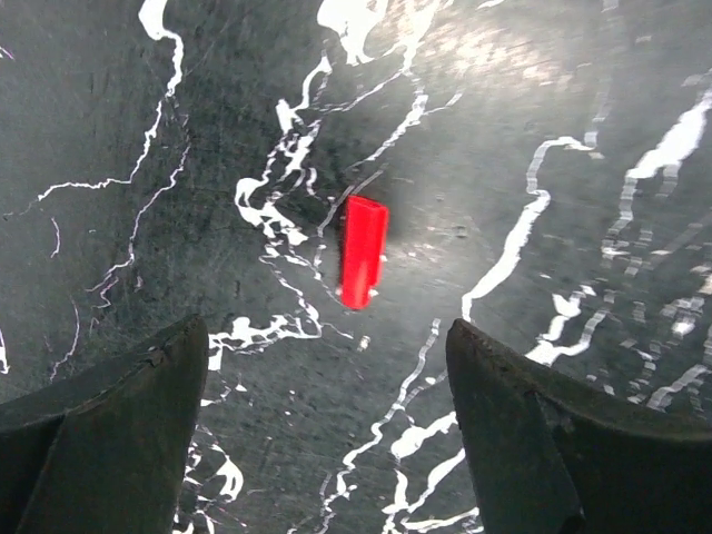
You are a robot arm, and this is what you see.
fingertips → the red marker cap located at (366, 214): 0.042 metres
